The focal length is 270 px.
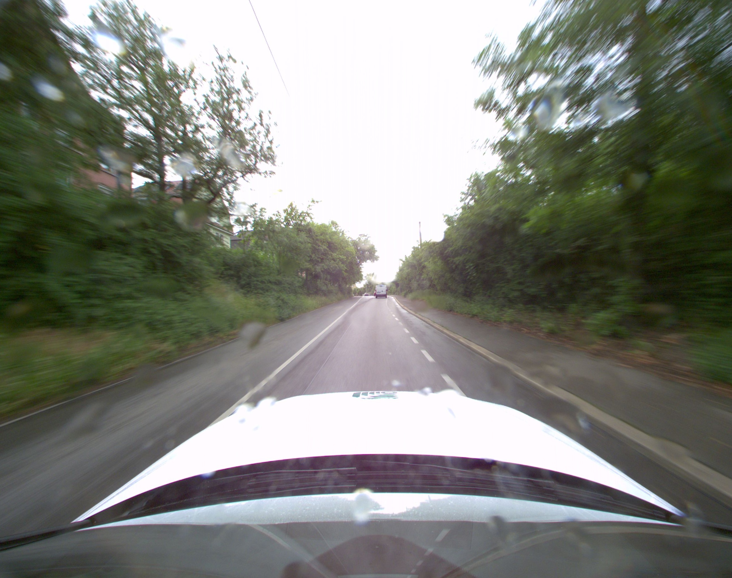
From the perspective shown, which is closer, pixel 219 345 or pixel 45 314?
pixel 45 314

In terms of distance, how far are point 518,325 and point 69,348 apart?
11246 millimetres

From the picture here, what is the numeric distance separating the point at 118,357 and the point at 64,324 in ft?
5.53

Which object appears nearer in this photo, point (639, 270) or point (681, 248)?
point (681, 248)

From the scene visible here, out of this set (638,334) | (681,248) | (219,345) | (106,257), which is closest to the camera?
(681,248)

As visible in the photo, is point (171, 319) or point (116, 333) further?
point (171, 319)

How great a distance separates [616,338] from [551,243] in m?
3.65

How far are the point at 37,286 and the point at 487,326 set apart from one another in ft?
37.7

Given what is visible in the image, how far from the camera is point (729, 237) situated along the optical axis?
3996 millimetres

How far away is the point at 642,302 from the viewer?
5.38 m

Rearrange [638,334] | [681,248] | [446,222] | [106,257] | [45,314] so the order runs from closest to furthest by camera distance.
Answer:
[681,248] < [638,334] < [45,314] < [106,257] < [446,222]

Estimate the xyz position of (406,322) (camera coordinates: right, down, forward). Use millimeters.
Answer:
(1593, 1584, 12441)

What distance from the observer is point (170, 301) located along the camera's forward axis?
8.38m

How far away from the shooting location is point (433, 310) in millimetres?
16730

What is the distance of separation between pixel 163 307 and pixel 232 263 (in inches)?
395

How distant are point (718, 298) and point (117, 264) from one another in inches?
493

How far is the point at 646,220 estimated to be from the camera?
5512 mm

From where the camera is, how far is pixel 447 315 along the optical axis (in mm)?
13460

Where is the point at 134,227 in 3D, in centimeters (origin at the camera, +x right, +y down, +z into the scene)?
(-768, -191, 887)

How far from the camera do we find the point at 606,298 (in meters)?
6.21

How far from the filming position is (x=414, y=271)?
31227mm

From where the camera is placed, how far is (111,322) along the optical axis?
7.06 metres

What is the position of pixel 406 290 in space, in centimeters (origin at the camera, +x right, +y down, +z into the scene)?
(632, 55, 4836)
